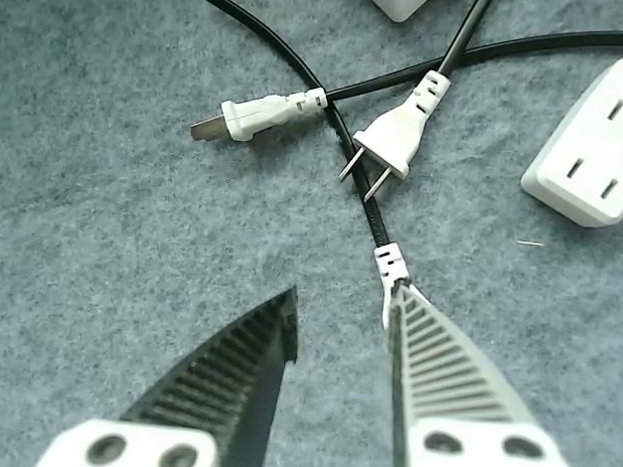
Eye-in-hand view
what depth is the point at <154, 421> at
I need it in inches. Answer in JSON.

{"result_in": 3.2}

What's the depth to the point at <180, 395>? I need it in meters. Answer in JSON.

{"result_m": 0.090}

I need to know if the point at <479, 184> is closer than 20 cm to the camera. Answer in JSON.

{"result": true}

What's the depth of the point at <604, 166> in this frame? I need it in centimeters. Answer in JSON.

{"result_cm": 14.2}

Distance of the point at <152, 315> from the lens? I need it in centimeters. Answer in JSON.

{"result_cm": 19.5}

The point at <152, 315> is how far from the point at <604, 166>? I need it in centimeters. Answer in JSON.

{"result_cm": 17.7}

